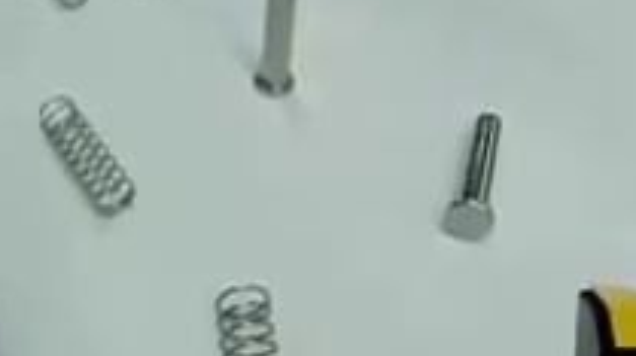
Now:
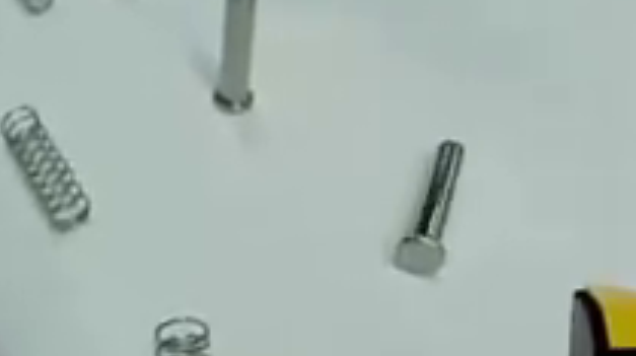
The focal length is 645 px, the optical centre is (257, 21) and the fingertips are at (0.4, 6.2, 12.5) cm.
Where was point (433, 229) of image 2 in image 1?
[481, 194]
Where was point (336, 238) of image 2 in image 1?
[383, 209]
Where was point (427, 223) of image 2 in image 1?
[474, 188]
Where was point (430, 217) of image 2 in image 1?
[477, 183]
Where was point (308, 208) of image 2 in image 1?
[354, 182]
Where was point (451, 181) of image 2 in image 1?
[492, 150]
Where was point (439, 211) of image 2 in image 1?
[485, 177]
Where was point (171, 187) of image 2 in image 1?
[217, 167]
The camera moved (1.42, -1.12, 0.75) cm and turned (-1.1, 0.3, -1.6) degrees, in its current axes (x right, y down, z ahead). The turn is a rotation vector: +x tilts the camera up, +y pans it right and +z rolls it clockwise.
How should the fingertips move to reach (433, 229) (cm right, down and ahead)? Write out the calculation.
Same point in image 1: (481, 194)
Lens distortion: noticeable, but triangulation still works here
Without the rotation = (481, 194) rotated by (1.1, -0.3, 1.6) degrees = (471, 187)
Shift in y = 187 - 229 = -42 px
Pixels from centre = 187 - 21 = 166 px
Depth = (focal length × move down - pixels from centre × move ahead) / shift = (645 × (-1.12) - 166 × 0.75) / (-42) = (-722.4 - 124.5) / (-42) = -846.9 / (-42) = 20.2 cm
Right of the camera ≈ 5.8 cm
Down from the camera ≈ 6.9 cm
Offset = (right, down, depth) - fingertips = (5.8, 6.9, 20.2) - (0.4, 6.2, 12.5) = (5.4, 0.7, 7.7) cm
Is that point where the fingertips would close? no
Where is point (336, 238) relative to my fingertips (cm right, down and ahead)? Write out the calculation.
Same point in image 1: (383, 209)
Lens distortion: small
Without the rotation = (383, 209) rotated by (1.1, -0.3, 1.6) degrees = (374, 199)
Shift in y = 199 - 238 = -39 px
Pixels from centre = 199 - 21 = 178 px
Depth = (focal length × move down - pixels from centre × move ahead) / shift = (645 × (-1.12) - 178 × 0.75) / (-39) = (-722.4 - 133.5) / (-39) = -855.9 / (-39) = 21.9 cm
Right of the camera ≈ 2.8 cm
Down from the camera ≈ 7.7 cm
Offset = (right, down, depth) - fingertips = (2.8, 7.7, 21.9) - (0.4, 6.2, 12.5) = (2.4, 1.5, 9.4) cm
Is that point where the fingertips would close? no
